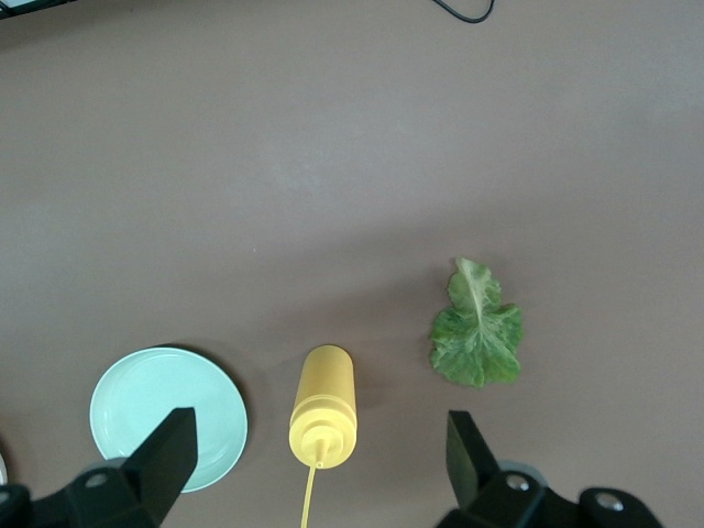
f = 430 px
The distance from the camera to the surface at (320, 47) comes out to 486 millimetres.
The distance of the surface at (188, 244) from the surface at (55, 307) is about 194 millimetres.
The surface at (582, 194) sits 511 millimetres from the camera.
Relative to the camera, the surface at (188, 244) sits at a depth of 523 millimetres.
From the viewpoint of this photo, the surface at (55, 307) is 537 millimetres away.
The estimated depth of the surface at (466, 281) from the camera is 508 millimetres.
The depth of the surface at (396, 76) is 490 millimetres.
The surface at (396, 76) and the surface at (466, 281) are 253 millimetres apart.
